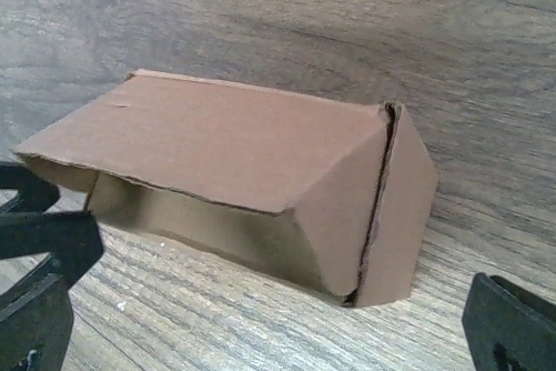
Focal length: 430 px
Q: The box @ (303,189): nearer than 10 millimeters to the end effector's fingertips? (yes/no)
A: no
